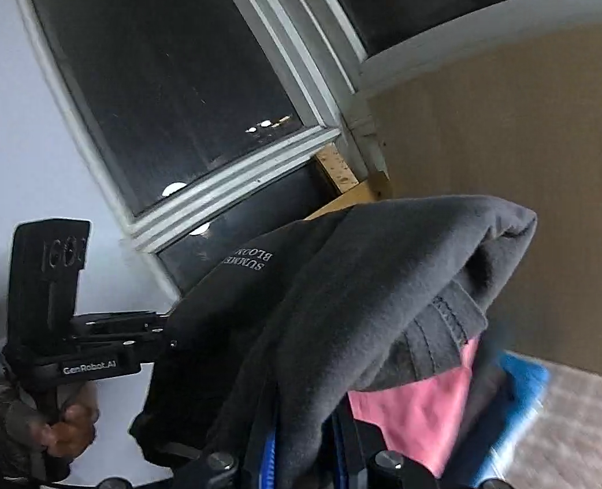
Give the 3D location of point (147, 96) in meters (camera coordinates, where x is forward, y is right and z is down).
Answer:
(0.546, -0.264, -0.268)

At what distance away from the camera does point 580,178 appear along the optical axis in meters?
0.314

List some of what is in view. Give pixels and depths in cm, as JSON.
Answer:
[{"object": "stitched hem", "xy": [440, 336], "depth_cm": 12.8}]

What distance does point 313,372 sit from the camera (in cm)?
10.1

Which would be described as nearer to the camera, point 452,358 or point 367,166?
point 452,358

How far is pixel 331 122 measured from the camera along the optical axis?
66.5 centimetres

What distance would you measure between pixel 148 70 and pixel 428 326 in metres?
0.631

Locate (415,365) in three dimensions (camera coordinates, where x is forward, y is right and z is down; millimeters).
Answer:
(127, 45, 46)

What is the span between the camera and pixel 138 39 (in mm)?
531

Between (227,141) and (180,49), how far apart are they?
210mm

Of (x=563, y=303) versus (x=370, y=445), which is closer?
(x=370, y=445)

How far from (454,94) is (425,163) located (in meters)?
0.122

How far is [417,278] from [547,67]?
38.2 cm

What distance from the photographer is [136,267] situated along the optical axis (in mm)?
507

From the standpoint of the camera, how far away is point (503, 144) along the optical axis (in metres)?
0.389

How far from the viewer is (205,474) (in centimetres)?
6.6

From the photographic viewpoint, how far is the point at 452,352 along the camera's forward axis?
4.98 inches
